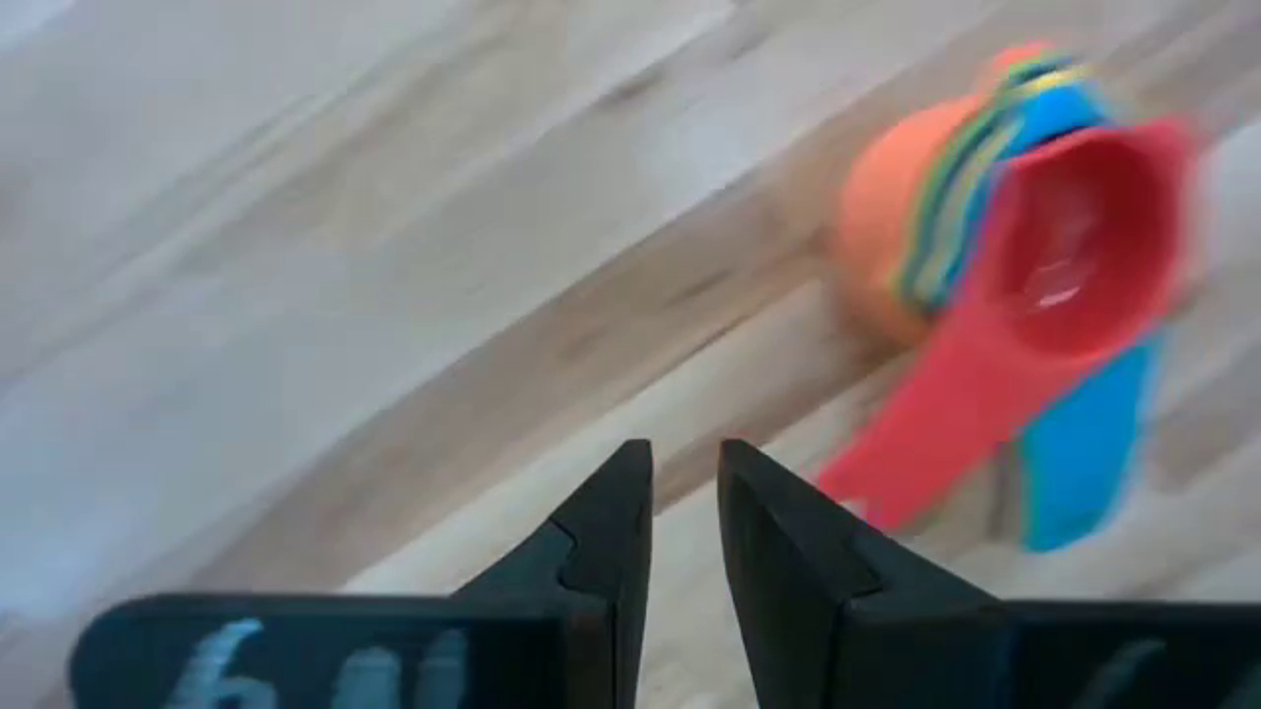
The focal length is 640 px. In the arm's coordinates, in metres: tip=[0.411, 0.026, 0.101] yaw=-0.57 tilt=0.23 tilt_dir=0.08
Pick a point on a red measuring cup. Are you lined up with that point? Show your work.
Red measuring cup: pixel (1066, 294)
Going straight down, the gripper lands at: (606, 348)
Gap right in the picture ~ 0.128 m
Gap up in the picture ~ 0.020 m
Picture right, in the arm's axes = (cos(yaw), sin(yaw)) = (cos(-0.57), sin(-0.57)) = (0.842, -0.540)
Picture up, in the arm's axes = (-sin(yaw), cos(yaw)) = (0.540, 0.842)
Move = gap right * picture right + gap up * picture up = 0.128 * (0.842, -0.540) + 0.020 * (0.540, 0.842) = (0.119, -0.052) m
Target = tip + move = (0.411, 0.026) + (0.119, -0.052) = (0.530, -0.026) m
Length of the move = sqrt(0.119**2 + (-0.052)**2) = 0.130 m
Lined up (within 0.02 m)? 0.130 >= 0.02, so no
